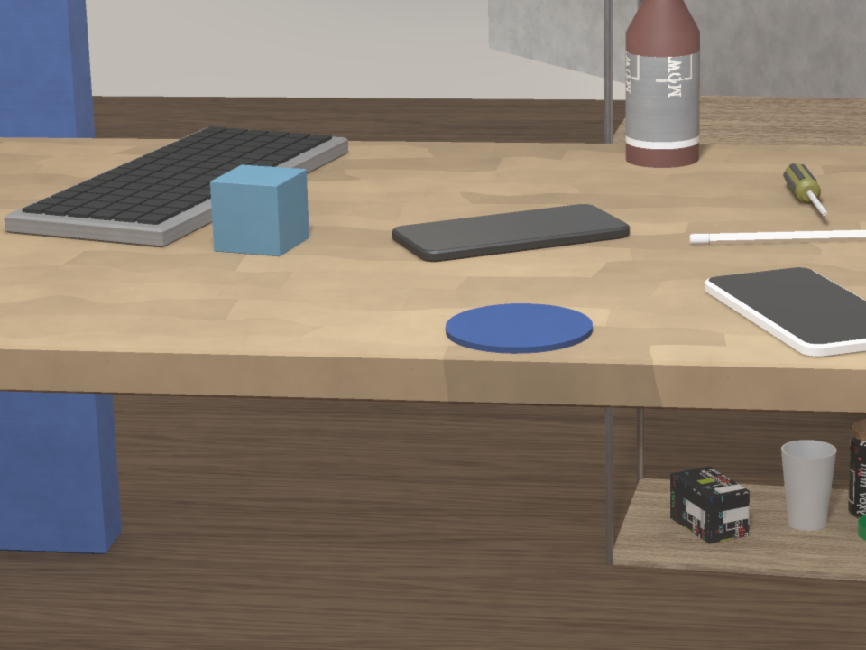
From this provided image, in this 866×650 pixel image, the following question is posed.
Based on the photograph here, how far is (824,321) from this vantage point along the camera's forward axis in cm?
142.3

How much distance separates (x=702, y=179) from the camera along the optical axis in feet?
5.92

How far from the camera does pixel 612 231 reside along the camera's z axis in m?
1.64

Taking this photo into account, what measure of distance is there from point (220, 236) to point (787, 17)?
444.9 centimetres

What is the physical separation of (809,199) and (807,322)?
1.023ft

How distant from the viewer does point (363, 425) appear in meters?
3.91

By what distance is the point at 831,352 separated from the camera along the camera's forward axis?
1.38m

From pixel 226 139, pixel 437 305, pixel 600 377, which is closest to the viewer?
pixel 600 377

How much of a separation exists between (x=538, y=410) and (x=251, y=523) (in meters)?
0.65

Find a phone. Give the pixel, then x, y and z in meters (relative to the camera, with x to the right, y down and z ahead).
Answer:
[796,309], at (0.223, -0.010, 1.449)

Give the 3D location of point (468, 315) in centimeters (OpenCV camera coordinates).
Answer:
(2.2, -0.6, 146.7)

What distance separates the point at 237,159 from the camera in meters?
1.83

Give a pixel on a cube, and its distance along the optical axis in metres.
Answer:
(260, 210), 1.617 metres

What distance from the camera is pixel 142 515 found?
140.00 inches

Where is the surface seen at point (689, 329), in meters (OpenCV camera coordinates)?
(0.156, 0.003, 1.441)

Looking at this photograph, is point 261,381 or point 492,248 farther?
point 492,248

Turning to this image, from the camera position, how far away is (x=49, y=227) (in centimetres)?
168.2

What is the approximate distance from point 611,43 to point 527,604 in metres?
0.76
